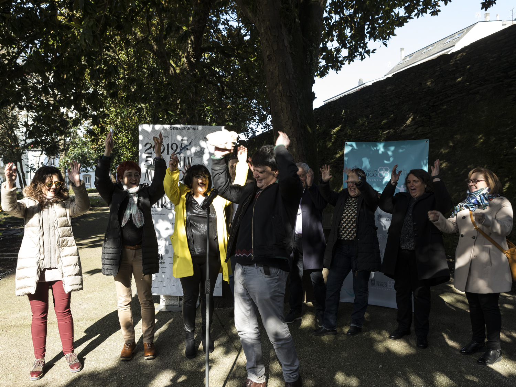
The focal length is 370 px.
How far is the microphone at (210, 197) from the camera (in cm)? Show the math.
Opposite edges: (216, 189), (202, 209)
Physical size across the view: about 21.5 cm
Size in pixels = sqrt((216 - 202)^2 + (209 - 189)^2) = 24 px
Distance from the camera = focal length * physical size / size in pixels = 370 * 21.5 / 24 = 331.5 cm
